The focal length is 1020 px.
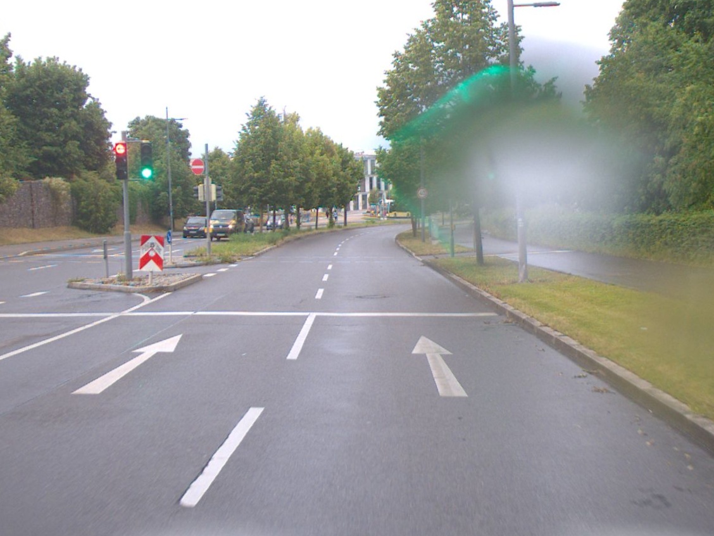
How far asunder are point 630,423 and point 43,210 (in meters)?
62.4

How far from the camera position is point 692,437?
276 inches

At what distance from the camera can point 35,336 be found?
13.0 m

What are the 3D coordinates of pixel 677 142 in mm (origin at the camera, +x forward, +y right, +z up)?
(28348, 9062, 3368)

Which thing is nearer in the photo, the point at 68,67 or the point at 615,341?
the point at 615,341

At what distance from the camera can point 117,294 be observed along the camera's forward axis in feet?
65.3

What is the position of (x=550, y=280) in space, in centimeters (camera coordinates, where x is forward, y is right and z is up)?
(2173, 414, -25)

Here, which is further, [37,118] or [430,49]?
[37,118]

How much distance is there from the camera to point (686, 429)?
7.25 m

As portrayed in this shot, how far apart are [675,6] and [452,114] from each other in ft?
38.6

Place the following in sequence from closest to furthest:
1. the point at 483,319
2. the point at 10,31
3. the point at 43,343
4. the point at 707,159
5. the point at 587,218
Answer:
the point at 43,343, the point at 483,319, the point at 707,159, the point at 587,218, the point at 10,31

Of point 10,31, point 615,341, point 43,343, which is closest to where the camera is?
point 615,341

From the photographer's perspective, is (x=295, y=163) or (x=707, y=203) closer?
(x=707, y=203)

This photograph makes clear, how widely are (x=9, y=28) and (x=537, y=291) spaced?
6258 centimetres

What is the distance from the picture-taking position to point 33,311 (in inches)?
664

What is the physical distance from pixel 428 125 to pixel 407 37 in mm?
2913

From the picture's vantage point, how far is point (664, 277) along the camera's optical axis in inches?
784

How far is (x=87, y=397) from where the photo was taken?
8579mm

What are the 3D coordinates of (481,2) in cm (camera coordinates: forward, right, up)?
(3000, 370, 752)

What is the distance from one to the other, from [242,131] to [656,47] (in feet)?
103

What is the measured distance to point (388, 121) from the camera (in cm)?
3039

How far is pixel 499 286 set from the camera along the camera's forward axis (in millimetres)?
20878

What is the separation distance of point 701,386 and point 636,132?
2853cm
